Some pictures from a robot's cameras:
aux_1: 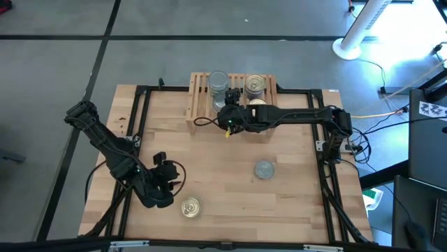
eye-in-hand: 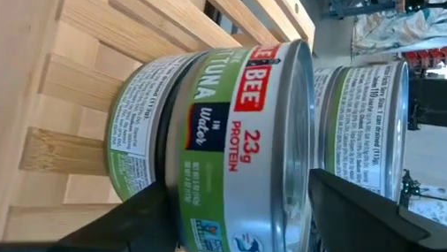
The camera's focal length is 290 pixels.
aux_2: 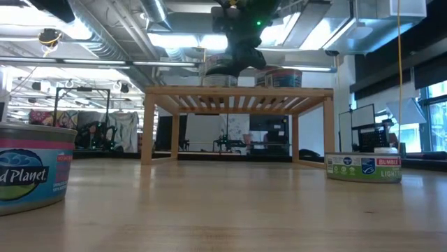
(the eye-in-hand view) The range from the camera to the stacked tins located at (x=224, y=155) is 3.3 in.
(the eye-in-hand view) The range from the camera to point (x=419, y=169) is 127.0 in.
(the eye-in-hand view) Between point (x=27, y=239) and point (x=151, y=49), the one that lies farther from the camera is point (x=151, y=49).
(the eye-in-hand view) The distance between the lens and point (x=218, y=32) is 7.7 in.
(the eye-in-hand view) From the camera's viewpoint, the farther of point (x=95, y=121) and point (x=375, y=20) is point (x=375, y=20).
